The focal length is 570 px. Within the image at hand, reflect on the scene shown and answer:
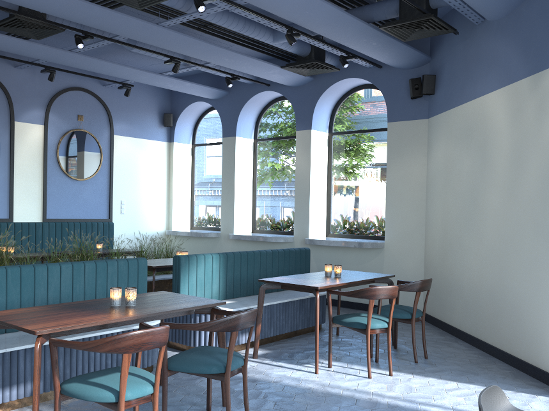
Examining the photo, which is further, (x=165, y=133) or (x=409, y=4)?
(x=165, y=133)

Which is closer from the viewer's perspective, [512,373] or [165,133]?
[512,373]

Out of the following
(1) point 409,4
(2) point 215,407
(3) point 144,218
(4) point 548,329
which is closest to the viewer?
(2) point 215,407

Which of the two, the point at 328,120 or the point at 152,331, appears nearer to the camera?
the point at 152,331

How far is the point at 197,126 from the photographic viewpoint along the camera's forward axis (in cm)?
1112

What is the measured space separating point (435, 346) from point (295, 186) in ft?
12.2

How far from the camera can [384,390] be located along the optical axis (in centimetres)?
450

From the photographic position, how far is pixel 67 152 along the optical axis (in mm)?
9179

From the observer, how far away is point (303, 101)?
29.3 feet

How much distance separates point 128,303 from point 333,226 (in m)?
5.74

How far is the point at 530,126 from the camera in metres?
5.19

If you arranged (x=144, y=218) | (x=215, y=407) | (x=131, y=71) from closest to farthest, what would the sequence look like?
1. (x=215, y=407)
2. (x=131, y=71)
3. (x=144, y=218)

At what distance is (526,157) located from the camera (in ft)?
17.2

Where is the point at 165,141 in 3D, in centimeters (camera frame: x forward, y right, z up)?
(1082, -208, 123)

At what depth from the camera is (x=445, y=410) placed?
13.4ft

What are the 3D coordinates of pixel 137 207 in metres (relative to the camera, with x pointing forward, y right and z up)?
(10.30, -2.51, -0.03)

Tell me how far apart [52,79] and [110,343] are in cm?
662

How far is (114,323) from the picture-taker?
3460 mm

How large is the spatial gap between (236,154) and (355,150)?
84.4 inches

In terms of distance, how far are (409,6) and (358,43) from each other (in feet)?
2.56

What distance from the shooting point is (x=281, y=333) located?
607cm

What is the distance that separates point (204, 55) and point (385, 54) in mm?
2275

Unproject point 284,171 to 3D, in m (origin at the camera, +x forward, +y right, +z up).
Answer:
(9.78, 0.16, 0.59)
